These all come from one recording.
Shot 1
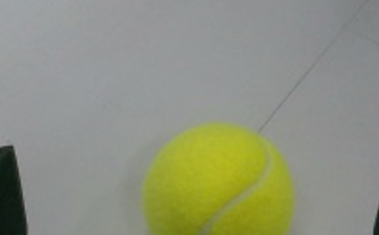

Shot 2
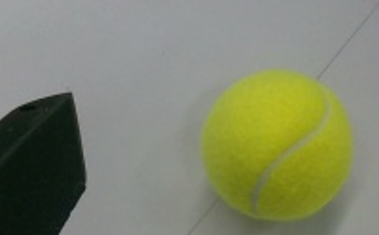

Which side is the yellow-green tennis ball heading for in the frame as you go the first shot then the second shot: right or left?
right

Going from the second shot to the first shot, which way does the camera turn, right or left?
right

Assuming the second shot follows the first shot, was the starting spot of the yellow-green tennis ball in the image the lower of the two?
yes

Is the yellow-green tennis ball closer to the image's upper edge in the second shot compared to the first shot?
yes

